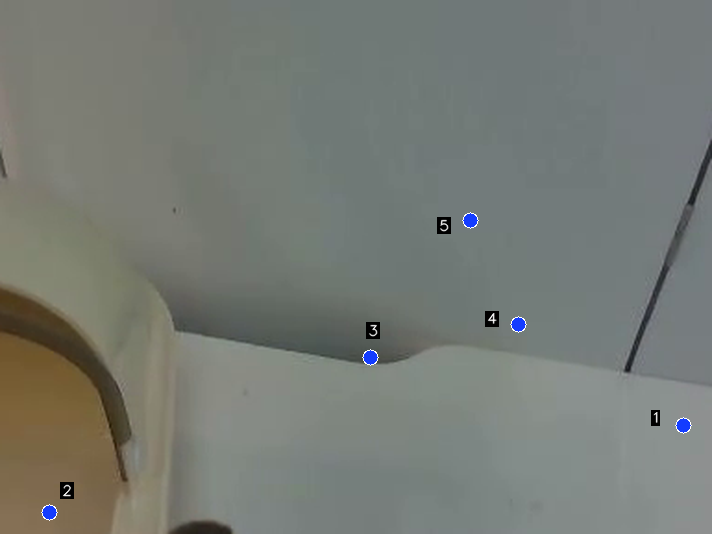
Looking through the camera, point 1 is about 28.0 inches away.
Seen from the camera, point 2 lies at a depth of 24.5 inches.
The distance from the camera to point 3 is 30.4 inches.
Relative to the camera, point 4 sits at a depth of 28.4 inches.
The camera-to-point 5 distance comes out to 26.0 inches.
